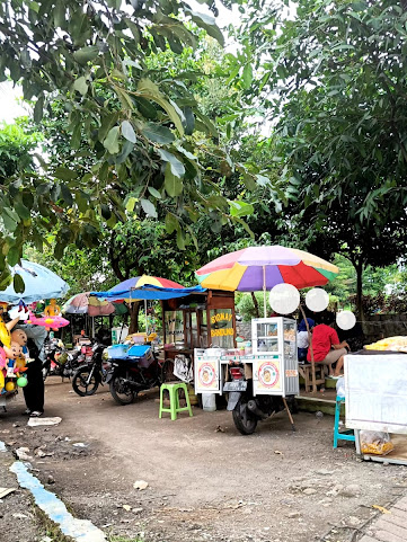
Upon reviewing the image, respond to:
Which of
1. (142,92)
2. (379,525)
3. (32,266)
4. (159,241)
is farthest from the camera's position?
(159,241)

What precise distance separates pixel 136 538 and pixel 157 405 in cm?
570

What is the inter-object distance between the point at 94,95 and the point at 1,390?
6.24m

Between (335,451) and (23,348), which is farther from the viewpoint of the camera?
(23,348)

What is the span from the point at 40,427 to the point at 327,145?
5.71 meters

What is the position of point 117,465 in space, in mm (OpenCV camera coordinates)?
(-904, 2058, 4900)

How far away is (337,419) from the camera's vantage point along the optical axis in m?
5.28

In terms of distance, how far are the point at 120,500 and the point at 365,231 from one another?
7.46 m

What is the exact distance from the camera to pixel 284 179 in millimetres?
6780

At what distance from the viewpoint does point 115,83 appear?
59.1 inches

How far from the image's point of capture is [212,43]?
36.5ft

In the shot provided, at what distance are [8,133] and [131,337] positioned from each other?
15.2 ft

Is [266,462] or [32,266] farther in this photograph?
[32,266]

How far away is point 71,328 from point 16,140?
13.7m

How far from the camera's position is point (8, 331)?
6.80 meters

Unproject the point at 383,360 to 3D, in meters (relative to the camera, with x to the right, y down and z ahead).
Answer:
(1.77, 0.88, 4.72)

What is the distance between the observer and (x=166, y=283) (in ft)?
30.3

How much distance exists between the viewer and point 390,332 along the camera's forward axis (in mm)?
12514

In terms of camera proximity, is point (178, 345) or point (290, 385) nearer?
point (290, 385)

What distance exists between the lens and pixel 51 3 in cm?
156

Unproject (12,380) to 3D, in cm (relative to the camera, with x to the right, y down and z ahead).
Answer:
(-294, 169, 713)

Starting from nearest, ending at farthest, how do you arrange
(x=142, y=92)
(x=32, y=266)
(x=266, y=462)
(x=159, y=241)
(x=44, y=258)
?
1. (x=142, y=92)
2. (x=266, y=462)
3. (x=32, y=266)
4. (x=159, y=241)
5. (x=44, y=258)

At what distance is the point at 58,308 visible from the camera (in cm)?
754
